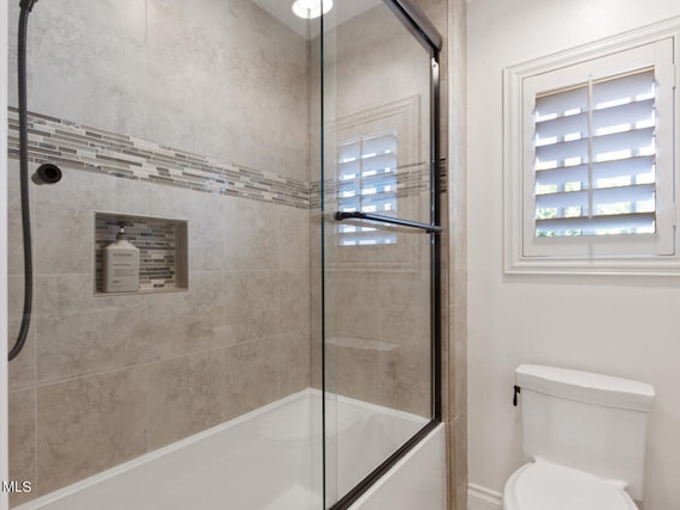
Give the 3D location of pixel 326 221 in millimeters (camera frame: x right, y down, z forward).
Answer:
(-39, -96, 1074)

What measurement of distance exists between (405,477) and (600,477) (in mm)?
705

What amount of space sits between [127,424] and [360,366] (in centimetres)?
82

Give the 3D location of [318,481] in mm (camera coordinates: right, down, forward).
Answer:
(-66, 683, 1126)

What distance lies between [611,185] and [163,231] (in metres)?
1.72

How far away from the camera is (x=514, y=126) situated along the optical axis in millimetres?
1673

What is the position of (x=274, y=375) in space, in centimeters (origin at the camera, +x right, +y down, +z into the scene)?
(-31, 56, 172)

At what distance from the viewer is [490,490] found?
5.68 feet

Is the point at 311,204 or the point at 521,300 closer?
the point at 311,204

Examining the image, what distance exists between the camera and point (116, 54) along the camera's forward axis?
1194 mm

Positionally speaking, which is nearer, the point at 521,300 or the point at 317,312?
the point at 317,312

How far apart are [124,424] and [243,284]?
2.16 ft

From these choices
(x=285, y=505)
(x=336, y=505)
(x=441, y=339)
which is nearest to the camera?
(x=336, y=505)

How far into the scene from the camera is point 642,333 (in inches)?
56.9

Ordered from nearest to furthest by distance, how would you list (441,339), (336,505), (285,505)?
(336,505) → (285,505) → (441,339)

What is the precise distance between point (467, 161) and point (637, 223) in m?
0.70

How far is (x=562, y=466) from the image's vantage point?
144cm

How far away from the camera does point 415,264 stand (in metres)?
1.53

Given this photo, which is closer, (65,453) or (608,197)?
(65,453)

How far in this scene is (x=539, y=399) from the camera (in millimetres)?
1509

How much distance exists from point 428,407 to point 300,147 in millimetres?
1254

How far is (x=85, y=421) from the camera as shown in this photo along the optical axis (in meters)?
1.14

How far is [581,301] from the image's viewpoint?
1.55 metres
